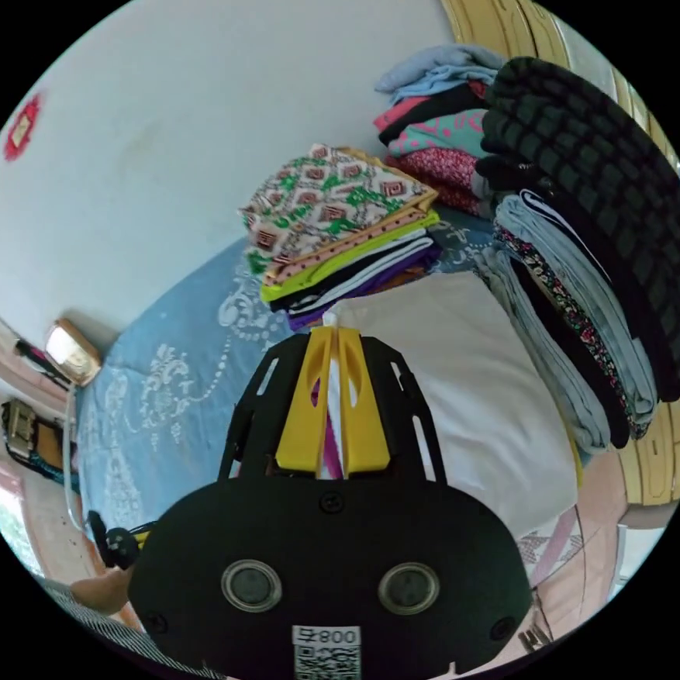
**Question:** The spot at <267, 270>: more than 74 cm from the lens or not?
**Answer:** No

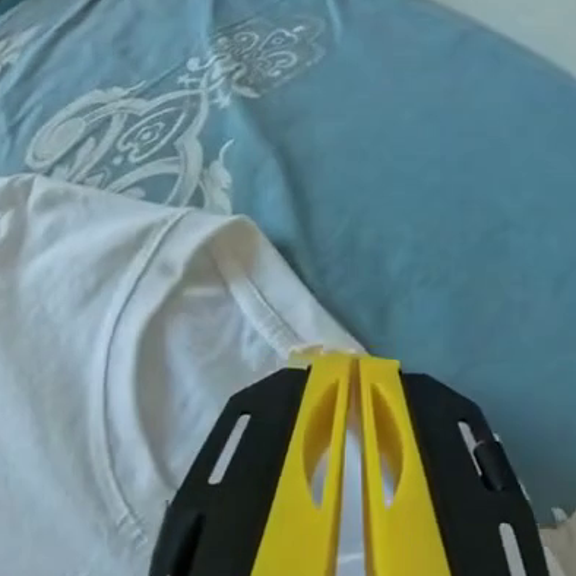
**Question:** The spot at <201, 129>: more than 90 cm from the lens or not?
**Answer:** No

